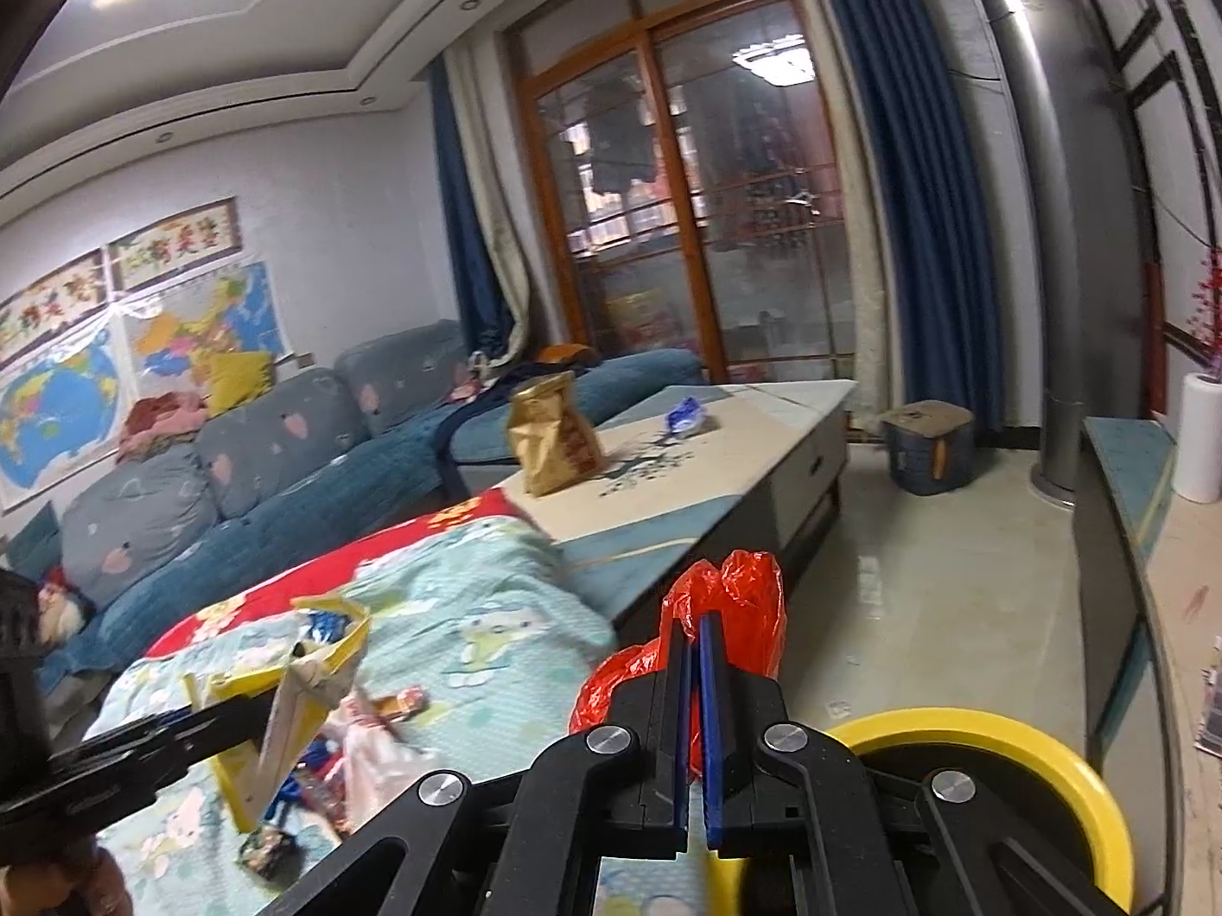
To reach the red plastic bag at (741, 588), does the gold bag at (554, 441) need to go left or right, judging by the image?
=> right
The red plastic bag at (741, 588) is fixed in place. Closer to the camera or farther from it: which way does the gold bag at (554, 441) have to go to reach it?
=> closer
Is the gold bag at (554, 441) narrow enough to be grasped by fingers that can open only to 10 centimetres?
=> no
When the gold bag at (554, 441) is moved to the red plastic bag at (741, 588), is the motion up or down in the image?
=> down
